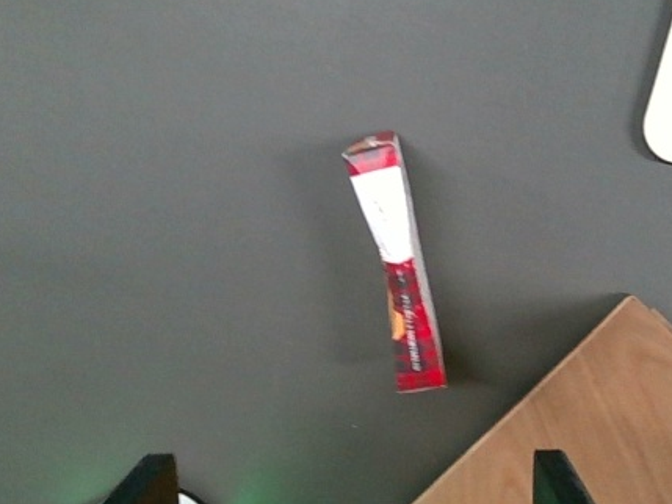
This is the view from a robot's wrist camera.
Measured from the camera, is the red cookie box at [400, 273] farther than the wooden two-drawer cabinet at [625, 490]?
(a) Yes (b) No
a
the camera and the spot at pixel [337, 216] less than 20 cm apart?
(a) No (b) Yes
a
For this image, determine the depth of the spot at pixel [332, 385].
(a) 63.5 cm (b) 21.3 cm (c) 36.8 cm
a
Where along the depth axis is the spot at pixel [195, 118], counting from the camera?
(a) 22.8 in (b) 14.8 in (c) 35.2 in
a
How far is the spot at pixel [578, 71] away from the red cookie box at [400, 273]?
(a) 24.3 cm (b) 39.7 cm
a
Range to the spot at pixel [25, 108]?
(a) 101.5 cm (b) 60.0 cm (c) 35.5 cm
b
